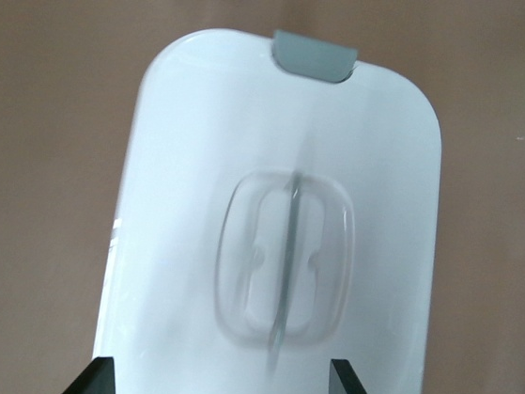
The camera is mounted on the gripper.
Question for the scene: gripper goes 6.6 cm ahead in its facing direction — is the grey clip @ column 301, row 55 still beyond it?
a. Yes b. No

a

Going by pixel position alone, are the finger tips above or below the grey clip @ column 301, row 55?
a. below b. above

a

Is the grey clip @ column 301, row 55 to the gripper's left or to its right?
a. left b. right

b

